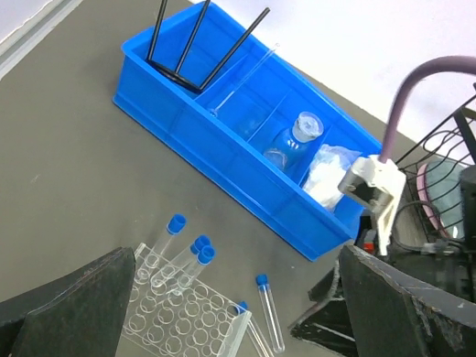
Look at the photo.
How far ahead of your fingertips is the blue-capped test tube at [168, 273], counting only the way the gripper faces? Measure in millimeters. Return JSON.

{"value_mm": 110}

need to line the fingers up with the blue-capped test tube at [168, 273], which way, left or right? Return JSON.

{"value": "left"}

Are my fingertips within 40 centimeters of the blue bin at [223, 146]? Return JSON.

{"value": true}

